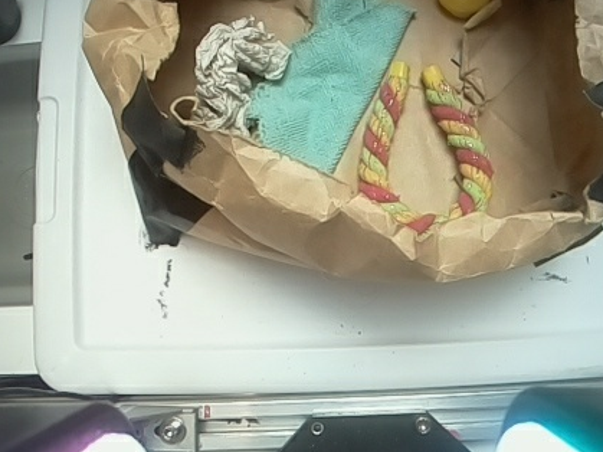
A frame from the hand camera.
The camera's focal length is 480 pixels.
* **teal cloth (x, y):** column 333, row 71
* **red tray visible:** false
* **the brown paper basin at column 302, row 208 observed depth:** 18 centimeters
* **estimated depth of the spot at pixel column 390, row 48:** 31 centimeters
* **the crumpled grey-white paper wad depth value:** 27 centimeters
